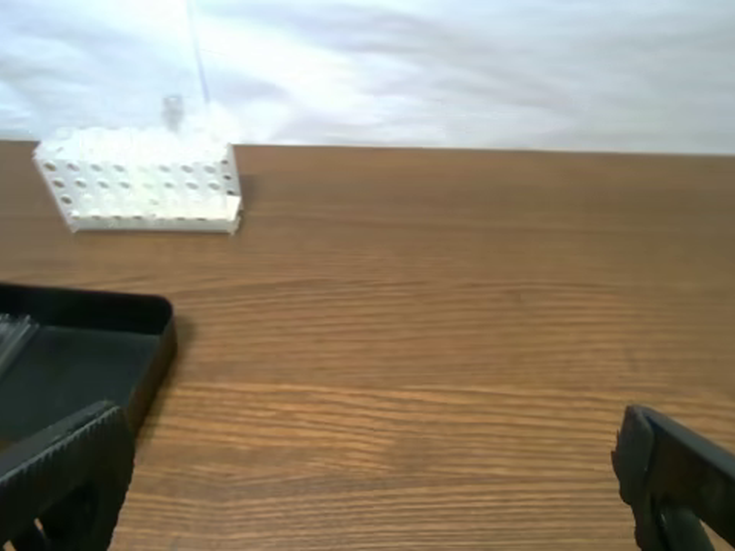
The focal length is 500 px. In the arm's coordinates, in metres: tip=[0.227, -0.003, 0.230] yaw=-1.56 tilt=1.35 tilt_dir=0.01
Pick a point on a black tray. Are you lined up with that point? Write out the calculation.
Black tray: pixel (95, 354)
Spot straight below the gripper: below the image
Offset right in the image ≈ -0.227 m
Offset up in the image ≈ 0.209 m
Image right, in the arm's axes = (cos(yaw), sin(yaw)) = (cos(-1.56), sin(-1.56)) = (0.011, -1.000)
Image up, in the arm's axes = (-sin(yaw), cos(yaw)) = (1.000, 0.011)
Move = offset right · image right + offset up · image up = -0.227 · (0.011, -1.000) + 0.209 · (1.000, 0.011) = (0.207, 0.229) m
Target = tip + move = (0.227, -0.003) + (0.207, 0.229) = (0.434, 0.226) m
Distance to move = √(0.207² + 0.229²) = 0.309 m
Lined up (within 0.02 m)? 0.309 ≥ 0.02, so no
